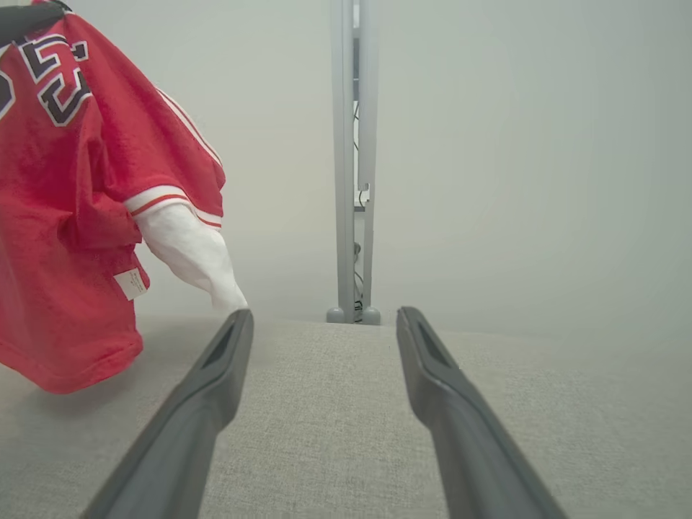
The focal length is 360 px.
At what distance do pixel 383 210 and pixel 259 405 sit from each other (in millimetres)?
486

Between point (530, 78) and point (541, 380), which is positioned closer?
point (541, 380)

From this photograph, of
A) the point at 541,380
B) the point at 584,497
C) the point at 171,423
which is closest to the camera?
the point at 171,423

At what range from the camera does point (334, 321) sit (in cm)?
77.7

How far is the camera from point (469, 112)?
62.3 cm

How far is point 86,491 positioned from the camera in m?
0.204

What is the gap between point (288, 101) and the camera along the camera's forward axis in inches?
25.85

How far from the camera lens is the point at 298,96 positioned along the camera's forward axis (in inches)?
25.65

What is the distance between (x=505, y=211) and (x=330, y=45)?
41.5 centimetres

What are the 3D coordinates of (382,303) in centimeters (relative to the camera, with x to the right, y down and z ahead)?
(7.6, 9.4, 76.2)

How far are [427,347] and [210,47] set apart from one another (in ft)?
2.400

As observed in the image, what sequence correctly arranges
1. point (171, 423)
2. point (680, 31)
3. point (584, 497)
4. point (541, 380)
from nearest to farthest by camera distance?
point (171, 423)
point (584, 497)
point (541, 380)
point (680, 31)

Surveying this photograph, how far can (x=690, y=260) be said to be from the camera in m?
0.630

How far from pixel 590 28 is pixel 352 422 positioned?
0.655 metres

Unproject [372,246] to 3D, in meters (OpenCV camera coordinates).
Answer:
(0.051, -0.026, 0.726)

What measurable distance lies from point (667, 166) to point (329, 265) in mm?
589

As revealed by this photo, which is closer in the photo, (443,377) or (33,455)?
(443,377)

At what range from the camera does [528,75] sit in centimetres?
59.3

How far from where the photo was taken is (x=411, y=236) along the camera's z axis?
705 mm

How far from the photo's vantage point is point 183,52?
651 mm

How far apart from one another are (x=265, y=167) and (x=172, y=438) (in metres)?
0.684

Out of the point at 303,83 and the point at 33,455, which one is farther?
the point at 303,83

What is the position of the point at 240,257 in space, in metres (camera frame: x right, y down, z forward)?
(-0.231, -0.004, 0.764)
